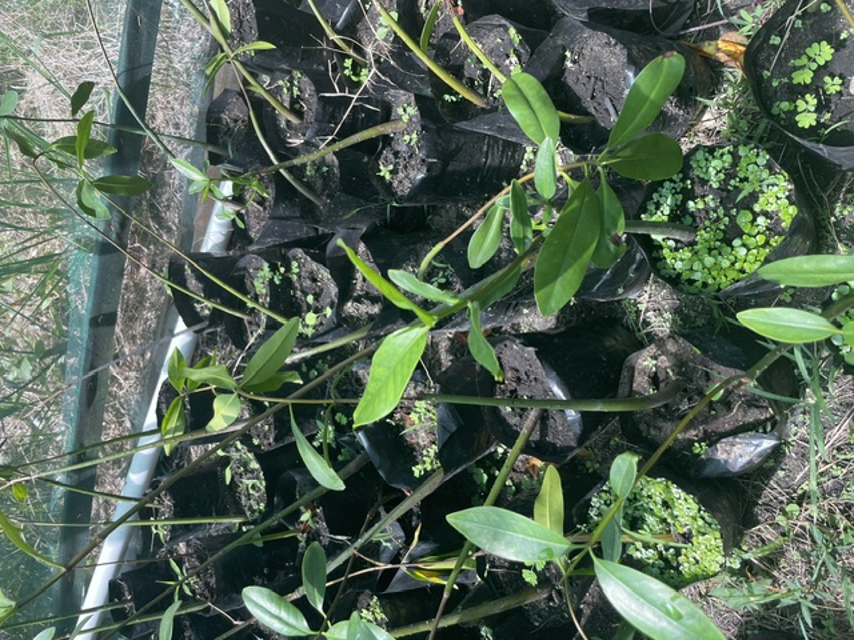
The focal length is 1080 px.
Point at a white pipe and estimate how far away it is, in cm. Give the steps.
Pixel: (147, 455)
Edge pixels: (83, 639), (227, 183)
Apparent size = sqrt((227 - 83)**2 + (639 - 183)**2) = 478 px
Physical size ~ 74.8 cm
Distance = focal length * physical size / apparent size = 1080 * 74.8 / 478 = 169.0 cm
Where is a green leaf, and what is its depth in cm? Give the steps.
Pixel: (567, 251)
Edge pixels: (543, 315), (589, 180)
Apparent size = sqrt((589 - 543)**2 + (315 - 180)**2) = 143 px
Physical size ~ 11.5 cm
Distance = focal length * physical size / apparent size = 1080 * 11.5 / 143 = 86.9 cm
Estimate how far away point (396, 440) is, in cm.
132.4
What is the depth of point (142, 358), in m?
1.706
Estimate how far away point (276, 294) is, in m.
1.476
